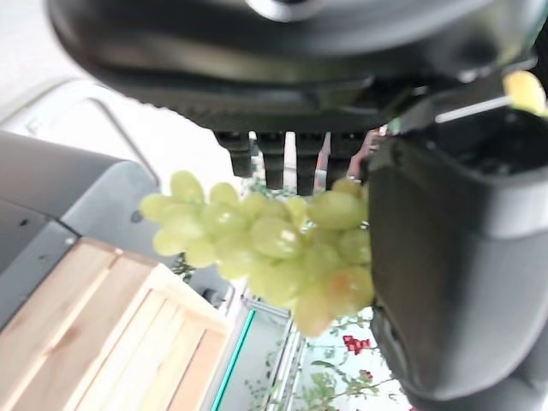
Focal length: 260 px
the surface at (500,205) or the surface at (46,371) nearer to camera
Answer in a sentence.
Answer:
Out of the surface at (500,205) and the surface at (46,371), closest to the camera is the surface at (500,205).
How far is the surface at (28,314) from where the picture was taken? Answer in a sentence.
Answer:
In camera coordinates, the surface at (28,314) has a depth of 29.6 cm.
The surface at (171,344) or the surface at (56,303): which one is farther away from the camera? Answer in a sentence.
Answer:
In this photo, of the surface at (171,344) and the surface at (56,303), the more distant one is the surface at (171,344).
